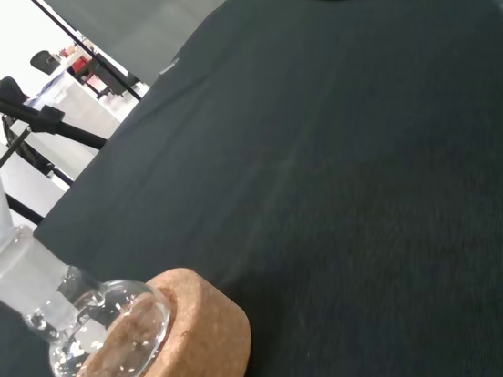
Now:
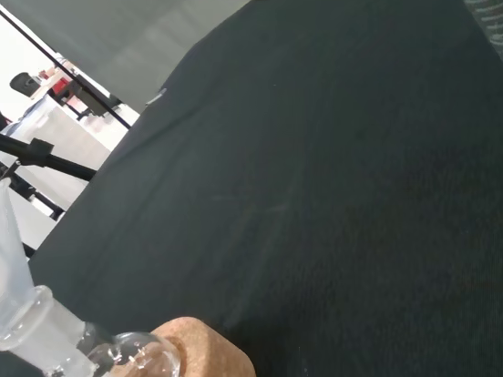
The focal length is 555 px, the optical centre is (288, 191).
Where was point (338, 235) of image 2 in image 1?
[343, 188]
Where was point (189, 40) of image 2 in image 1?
[206, 16]
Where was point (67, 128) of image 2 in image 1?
[85, 105]
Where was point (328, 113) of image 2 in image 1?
[339, 69]
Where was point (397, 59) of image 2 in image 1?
[414, 11]
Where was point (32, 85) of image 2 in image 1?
[52, 63]
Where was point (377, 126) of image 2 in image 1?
[390, 77]
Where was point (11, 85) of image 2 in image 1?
[31, 62]
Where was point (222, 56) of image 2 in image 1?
[236, 23]
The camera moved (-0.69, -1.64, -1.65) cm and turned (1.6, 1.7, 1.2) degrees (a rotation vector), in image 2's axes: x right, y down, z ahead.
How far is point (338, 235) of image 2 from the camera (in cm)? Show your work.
Same point in image 1: (343, 188)
Lens distortion: small
With the camera's turn undone = (343, 188) rotated by (-1.6, -1.7, -1.2) degrees = (327, 203)
Disparity in y = 203 − 235 = -32 px
Pixels from centre = 203 − 191 = 12 px
Depth = (focal length × move down − pixels from centre × move ahead) / disparity = (555 × (-1.64) − 12 × (-1.65)) / (-32) = (-910.2 − (-19.8)) / (-32) = -890.4 / (-32) = 27.8 cm
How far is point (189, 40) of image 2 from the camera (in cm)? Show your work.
Same point in image 1: (206, 16)
Lens distortion: small
With the camera's turn undone = (206, 16) rotated by (-1.6, -1.7, -1.2) degrees = (186, 34)
Disparity in y = 34 − 40 = -6 px, too small to triangulate
Depth by eye ≈ 206.3 cm
